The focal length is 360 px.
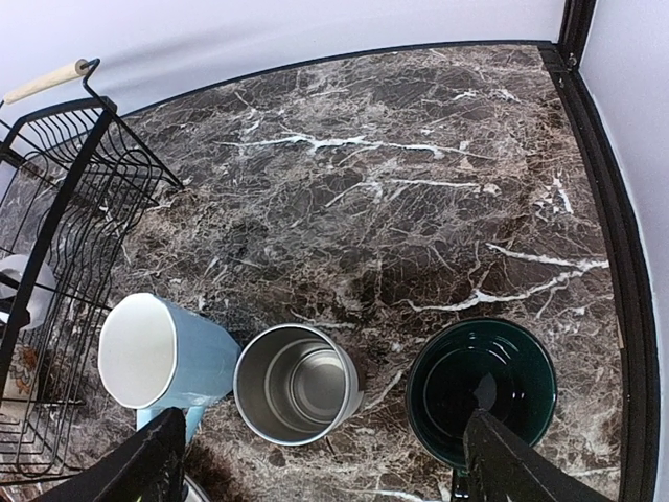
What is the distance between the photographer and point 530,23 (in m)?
0.351

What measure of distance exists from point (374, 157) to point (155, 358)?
10.93 inches

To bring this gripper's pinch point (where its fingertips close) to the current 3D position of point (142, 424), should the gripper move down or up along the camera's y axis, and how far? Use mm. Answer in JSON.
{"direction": "down", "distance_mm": 67}

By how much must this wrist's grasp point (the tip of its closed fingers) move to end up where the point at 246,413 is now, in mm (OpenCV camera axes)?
(-51, 52, 119)

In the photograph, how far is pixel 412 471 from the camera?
0.779ft

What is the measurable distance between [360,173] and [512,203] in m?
0.151

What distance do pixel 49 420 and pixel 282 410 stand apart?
14.91 inches

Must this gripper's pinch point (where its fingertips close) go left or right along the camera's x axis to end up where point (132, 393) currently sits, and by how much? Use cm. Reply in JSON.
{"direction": "left", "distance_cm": 13.6}

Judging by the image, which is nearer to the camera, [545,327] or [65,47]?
[545,327]

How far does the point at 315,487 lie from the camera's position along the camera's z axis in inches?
9.92

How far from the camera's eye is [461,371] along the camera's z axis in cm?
24.7

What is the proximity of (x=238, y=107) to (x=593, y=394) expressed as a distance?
1.660 feet

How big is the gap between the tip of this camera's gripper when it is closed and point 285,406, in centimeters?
18.9

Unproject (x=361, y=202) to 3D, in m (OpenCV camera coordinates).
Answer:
(0.034, -0.047, 0.338)

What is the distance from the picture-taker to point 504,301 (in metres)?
0.266

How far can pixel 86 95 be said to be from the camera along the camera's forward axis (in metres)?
0.510

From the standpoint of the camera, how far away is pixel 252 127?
0.422 meters

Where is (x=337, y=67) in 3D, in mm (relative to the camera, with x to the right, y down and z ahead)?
(16, -238, 421)

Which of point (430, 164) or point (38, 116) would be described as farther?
point (38, 116)

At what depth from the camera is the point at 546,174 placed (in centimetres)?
29.2

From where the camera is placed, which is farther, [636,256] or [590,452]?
[636,256]

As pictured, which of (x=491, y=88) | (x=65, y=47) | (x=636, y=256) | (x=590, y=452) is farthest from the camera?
(x=65, y=47)

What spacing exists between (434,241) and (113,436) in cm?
40.0

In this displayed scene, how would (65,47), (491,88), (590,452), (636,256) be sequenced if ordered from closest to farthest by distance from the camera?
1. (590,452)
2. (636,256)
3. (491,88)
4. (65,47)

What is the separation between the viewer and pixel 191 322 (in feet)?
0.790

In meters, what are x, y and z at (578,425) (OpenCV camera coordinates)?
(0.199, 0.136, 0.209)

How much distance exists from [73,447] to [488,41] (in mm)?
754
